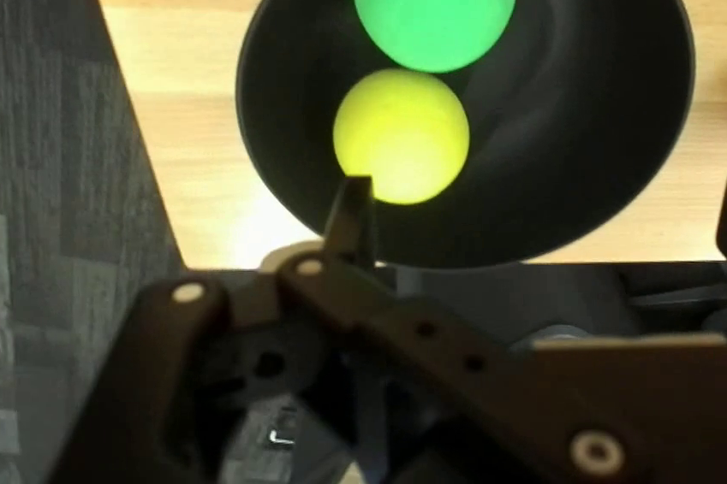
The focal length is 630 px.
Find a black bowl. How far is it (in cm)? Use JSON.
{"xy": [575, 93], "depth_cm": 28.5}
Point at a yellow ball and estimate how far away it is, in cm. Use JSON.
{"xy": [399, 126], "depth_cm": 24.2}
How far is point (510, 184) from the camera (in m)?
0.305
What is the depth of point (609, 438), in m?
0.068
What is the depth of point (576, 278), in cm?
137.7
